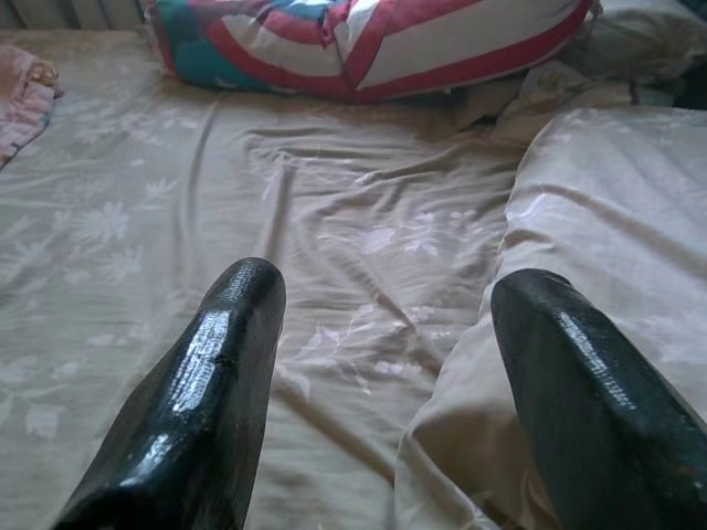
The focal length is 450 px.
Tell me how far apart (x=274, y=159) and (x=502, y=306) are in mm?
698

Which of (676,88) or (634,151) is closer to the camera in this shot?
(634,151)

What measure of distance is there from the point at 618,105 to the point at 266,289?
862mm

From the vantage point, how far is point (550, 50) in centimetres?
70.8

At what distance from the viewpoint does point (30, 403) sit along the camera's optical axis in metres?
0.417

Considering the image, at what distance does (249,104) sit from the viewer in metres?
0.907

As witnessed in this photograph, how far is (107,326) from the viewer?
0.489 m

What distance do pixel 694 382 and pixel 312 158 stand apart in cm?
60.8

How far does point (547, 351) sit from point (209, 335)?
0.187 feet

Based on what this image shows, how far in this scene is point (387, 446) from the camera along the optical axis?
379 millimetres

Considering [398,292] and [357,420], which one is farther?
[398,292]

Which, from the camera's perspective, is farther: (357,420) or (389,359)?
(389,359)

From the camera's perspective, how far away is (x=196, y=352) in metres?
0.064

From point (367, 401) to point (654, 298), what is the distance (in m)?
0.262

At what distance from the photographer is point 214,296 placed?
3.25 inches

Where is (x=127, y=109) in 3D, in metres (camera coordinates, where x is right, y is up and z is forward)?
(-0.462, 0.325, 0.901)

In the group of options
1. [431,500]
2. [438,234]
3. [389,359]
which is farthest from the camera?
[438,234]

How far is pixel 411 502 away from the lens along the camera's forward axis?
33.5 centimetres

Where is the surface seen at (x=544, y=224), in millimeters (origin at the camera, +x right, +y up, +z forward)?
(201, 46, 466)

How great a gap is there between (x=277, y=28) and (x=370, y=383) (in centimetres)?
73.8

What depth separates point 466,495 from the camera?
1.068 ft

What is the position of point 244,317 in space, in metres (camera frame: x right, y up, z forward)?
(-0.018, -0.008, 0.075)

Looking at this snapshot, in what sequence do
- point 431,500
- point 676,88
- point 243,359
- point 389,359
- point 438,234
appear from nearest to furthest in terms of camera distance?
1. point 243,359
2. point 431,500
3. point 389,359
4. point 438,234
5. point 676,88
